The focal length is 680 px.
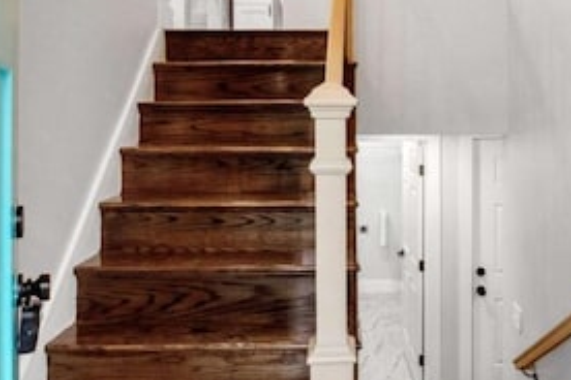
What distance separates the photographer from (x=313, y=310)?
2.36 meters

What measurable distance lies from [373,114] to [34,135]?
181cm

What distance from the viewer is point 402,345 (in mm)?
6321

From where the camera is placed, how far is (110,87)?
2850 mm

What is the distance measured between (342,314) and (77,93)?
4.33 feet

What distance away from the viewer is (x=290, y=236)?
2576 millimetres

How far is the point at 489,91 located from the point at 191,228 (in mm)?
1767

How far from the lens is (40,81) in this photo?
2228 millimetres

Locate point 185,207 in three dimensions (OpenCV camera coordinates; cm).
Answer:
(-36, 5, 261)

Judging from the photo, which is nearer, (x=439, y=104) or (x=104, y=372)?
(x=104, y=372)

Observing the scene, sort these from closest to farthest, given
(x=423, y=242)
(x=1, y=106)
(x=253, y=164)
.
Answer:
1. (x=1, y=106)
2. (x=253, y=164)
3. (x=423, y=242)

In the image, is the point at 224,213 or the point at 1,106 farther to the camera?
the point at 224,213

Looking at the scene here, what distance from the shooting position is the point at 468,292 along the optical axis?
4.98m

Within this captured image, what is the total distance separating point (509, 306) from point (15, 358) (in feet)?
10.2

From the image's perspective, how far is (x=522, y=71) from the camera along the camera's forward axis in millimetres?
3130

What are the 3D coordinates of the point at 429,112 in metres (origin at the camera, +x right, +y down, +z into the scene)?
(0.77, -0.41, 3.50)

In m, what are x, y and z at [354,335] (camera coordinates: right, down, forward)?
(0.22, 0.43, 2.11)

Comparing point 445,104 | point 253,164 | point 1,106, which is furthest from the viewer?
point 445,104

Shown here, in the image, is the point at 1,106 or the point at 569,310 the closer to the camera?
the point at 1,106

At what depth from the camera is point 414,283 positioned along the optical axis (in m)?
5.69

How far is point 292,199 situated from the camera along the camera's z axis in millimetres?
2772

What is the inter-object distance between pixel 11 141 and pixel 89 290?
49.1 inches

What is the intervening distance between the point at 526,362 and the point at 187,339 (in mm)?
1362
